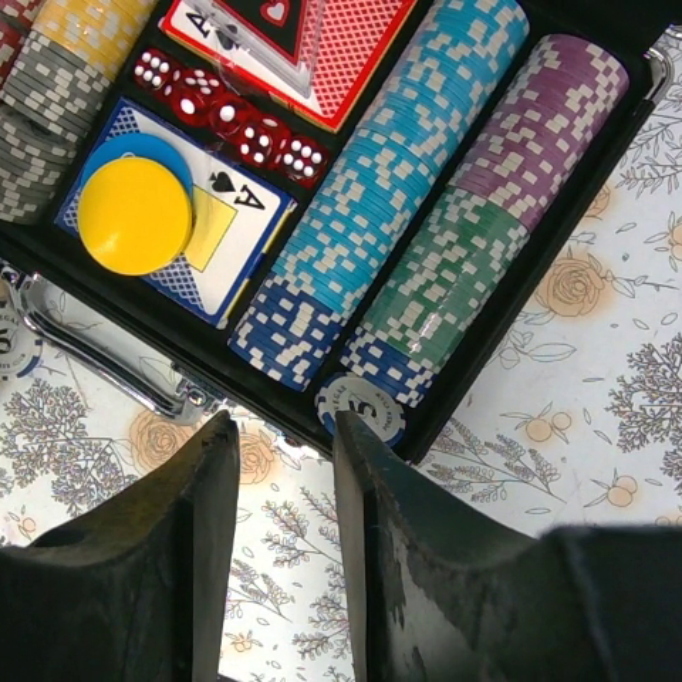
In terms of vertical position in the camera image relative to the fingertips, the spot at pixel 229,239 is further up.
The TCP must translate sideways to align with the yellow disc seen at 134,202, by 65 millimetres to the left.
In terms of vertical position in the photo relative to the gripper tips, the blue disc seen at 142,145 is further up.
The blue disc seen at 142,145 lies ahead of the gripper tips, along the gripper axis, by 155 millimetres.
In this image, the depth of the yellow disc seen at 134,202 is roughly 261 millimetres.
